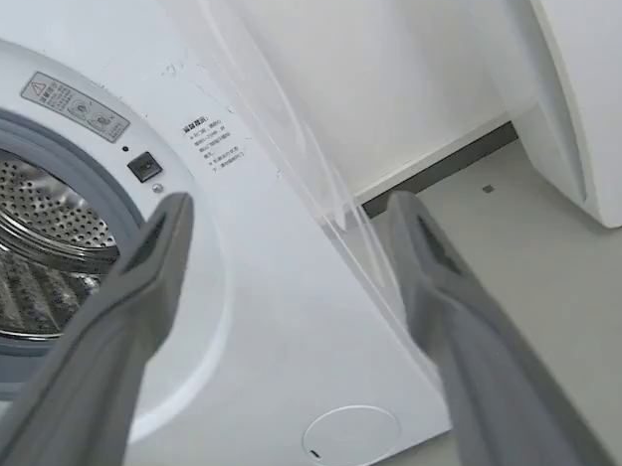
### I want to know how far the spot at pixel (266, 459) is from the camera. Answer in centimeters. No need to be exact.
60 cm

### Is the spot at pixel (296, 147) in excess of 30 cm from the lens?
Yes

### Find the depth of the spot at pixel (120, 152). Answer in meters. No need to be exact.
0.40 m

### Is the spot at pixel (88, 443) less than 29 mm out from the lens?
No

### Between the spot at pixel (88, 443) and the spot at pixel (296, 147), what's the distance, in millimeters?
475 mm

